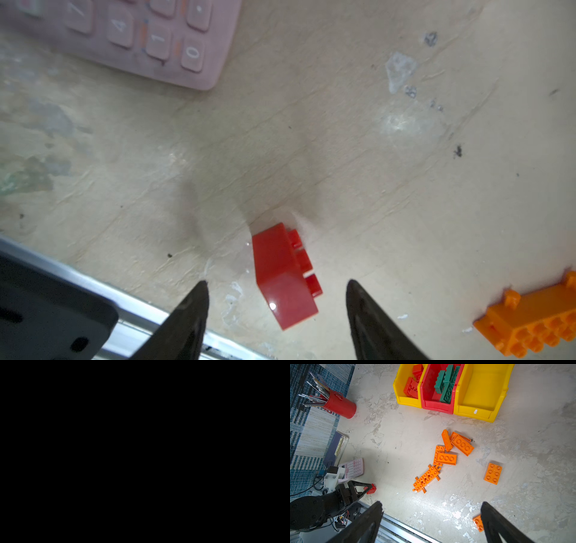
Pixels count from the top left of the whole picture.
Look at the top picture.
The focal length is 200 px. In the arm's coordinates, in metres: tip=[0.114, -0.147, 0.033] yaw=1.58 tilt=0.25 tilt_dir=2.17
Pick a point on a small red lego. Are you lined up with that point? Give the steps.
Small red lego: at (284, 277)
Going straight down, the gripper lands at: (275, 290)
Offset right in the picture ≈ 0.003 m
Offset up in the picture ≈ 0.011 m
Picture right, in the arm's axes = (cos(yaw), sin(yaw)) = (cos(1.58), sin(1.58)) = (-0.009, 1.000)
Picture up, in the arm's axes = (-sin(yaw), cos(yaw)) = (-1.000, -0.009)
Move = offset right × picture right + offset up × picture up = 0.003 × (-0.009, 1.000) + 0.011 × (-1.000, -0.009) = (-0.011, 0.003) m
Goal = tip + move = (0.114, -0.147) + (-0.011, 0.003) = (0.103, -0.144) m
Length of the move = √((-0.011)² + 0.003²) = 0.011 m
Lined up (within 0.02 m)? 0.011 < 0.02, so yes
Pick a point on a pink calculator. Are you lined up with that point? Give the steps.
Pink calculator: at (140, 37)
Going straight down, the gripper lands at: (275, 290)
Offset right in the picture ≈ -0.042 m
Offset up in the picture ≈ 0.097 m
Picture right, in the arm's axes = (cos(yaw), sin(yaw)) = (cos(1.58), sin(1.58)) = (-0.009, 1.000)
Picture up, in the arm's axes = (-sin(yaw), cos(yaw)) = (-1.000, -0.009)
Move = offset right × picture right + offset up × picture up = -0.042 × (-0.009, 1.000) + 0.097 × (-1.000, -0.009) = (-0.097, -0.043) m
Goal = tip + move = (0.114, -0.147) + (-0.097, -0.043) = (0.017, -0.190) m
Length of the move = √((-0.097)² + (-0.043)²) = 0.106 m
Lined up (within 0.02 m)? 0.106 ≥ 0.02, so no
